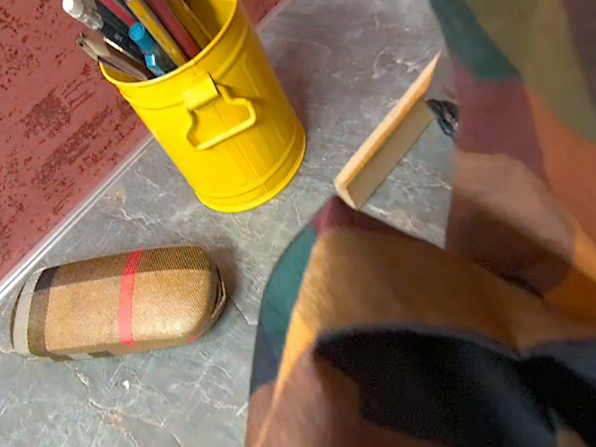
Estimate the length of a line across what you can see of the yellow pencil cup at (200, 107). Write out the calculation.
Actual span ≈ 8.2 cm
Edges: (157, 141), (266, 57)
Span in the image = √((266 - 157)² + (141 - 57)²) = 138 px
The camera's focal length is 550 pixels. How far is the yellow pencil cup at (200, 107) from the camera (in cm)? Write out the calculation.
Depth = focal length × actual span / span in the image = 550 × 8.2 / 138 = 32.7 cm
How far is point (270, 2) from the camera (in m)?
0.571
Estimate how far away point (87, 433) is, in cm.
34.6
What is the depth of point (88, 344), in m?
0.349
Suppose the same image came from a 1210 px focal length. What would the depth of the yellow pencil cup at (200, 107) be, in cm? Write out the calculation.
Depth = focal length × actual span / span in the image = 1210 × 8.2 / 138 = 71.9 cm
